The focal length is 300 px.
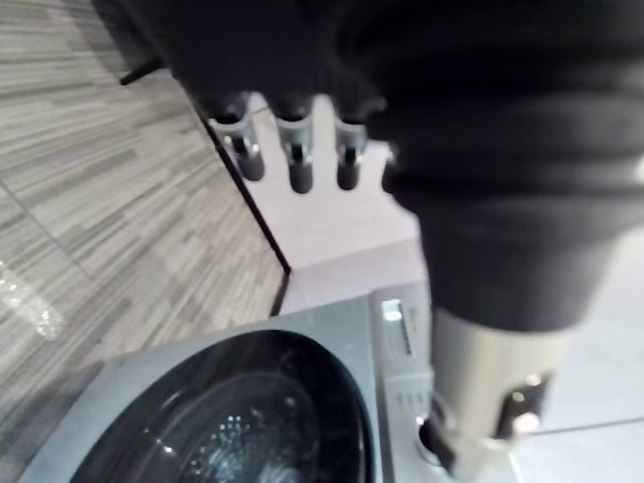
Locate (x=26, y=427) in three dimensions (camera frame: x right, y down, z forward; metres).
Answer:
(-0.558, 0.331, 0.546)

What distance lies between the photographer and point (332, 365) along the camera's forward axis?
0.43 metres

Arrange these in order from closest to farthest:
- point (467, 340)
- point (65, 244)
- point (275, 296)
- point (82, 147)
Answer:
point (467, 340) < point (65, 244) < point (82, 147) < point (275, 296)

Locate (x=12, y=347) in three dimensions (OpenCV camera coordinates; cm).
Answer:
(-59.4, 18.8, 56.1)

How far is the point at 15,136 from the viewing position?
66.5cm

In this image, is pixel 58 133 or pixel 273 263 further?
pixel 273 263

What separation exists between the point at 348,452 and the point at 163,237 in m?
0.91

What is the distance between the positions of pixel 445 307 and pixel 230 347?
1.689 ft

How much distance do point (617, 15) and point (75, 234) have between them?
95.7 cm

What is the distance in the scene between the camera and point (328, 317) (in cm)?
56.0

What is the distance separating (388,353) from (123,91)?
117.6cm

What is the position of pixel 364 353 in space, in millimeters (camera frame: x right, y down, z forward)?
(53, 162, 466)

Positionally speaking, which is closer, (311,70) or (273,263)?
(311,70)

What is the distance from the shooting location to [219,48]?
68mm

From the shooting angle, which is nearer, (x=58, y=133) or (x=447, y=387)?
(x=447, y=387)

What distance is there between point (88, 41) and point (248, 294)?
3.399 ft

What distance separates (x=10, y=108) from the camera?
0.67 metres

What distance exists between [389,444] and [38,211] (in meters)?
0.84

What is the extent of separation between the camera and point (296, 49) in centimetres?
6.4

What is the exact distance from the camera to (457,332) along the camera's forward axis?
64 mm

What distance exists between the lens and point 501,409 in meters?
0.07

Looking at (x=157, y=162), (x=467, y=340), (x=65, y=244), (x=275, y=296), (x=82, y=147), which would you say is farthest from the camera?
(x=275, y=296)

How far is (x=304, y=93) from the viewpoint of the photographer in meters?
0.08
